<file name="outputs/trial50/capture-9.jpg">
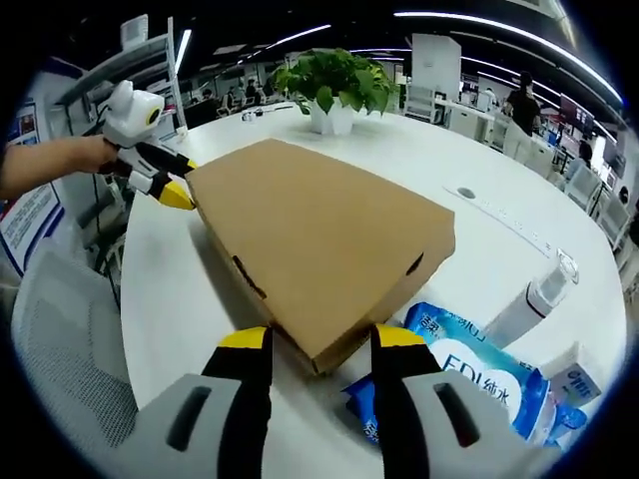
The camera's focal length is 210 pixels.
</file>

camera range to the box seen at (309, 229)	5.5 in.
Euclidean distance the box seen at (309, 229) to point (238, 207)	2.8 in.
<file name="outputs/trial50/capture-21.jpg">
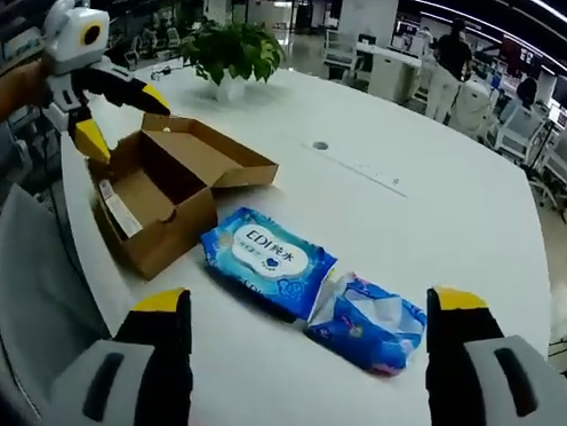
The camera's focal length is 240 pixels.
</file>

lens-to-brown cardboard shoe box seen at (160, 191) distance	17.5 in.
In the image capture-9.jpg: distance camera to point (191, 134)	40.0 in.
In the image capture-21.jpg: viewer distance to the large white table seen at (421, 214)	17.1 in.
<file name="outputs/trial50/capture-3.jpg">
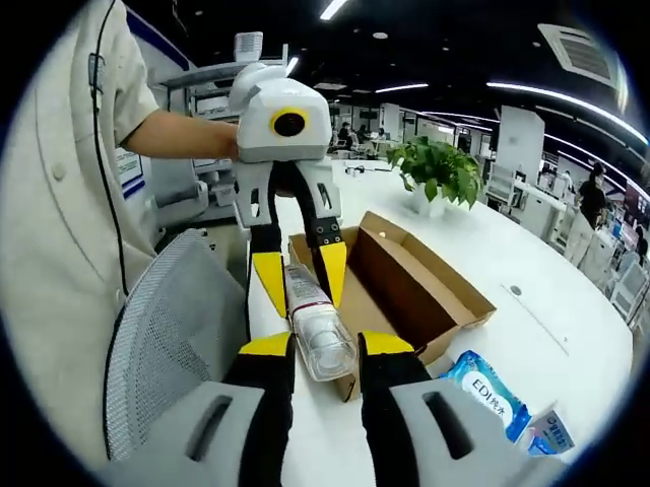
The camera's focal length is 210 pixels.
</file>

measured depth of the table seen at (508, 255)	20.0 in.
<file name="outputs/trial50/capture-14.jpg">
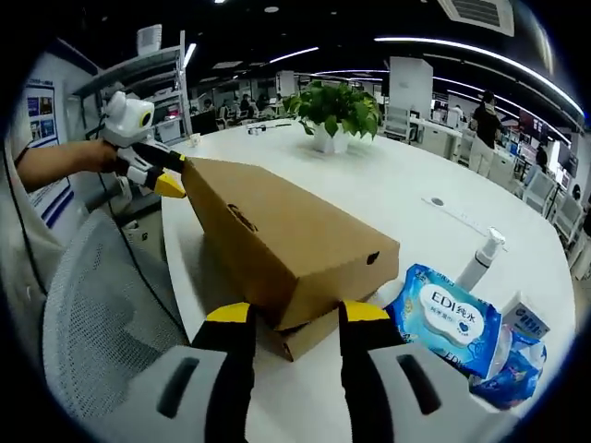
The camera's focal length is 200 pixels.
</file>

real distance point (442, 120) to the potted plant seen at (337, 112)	205.3 in.
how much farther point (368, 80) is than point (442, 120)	47.9 in.
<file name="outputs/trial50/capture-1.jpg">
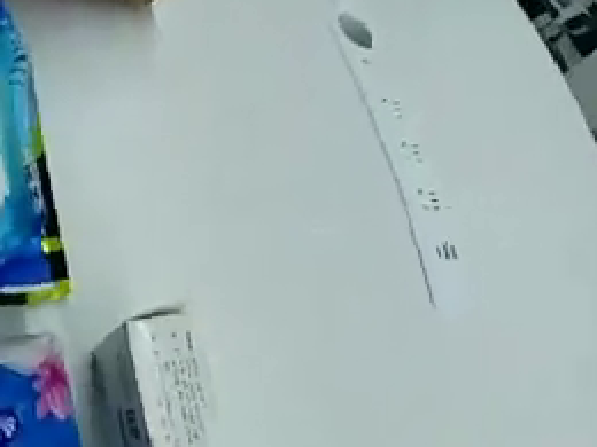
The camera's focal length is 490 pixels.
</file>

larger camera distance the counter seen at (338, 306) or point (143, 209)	The counter seen at (338, 306).
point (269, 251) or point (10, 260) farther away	Point (269, 251).
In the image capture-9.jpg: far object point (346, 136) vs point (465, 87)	Point (465, 87).
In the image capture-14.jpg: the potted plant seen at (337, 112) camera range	23.2 in.
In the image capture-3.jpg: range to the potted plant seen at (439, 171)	24.1 in.
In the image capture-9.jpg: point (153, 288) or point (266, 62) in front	Point (153, 288).
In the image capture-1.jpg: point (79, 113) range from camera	9.8 in.
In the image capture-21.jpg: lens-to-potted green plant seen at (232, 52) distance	24.9 in.
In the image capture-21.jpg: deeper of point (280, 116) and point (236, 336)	Point (280, 116).
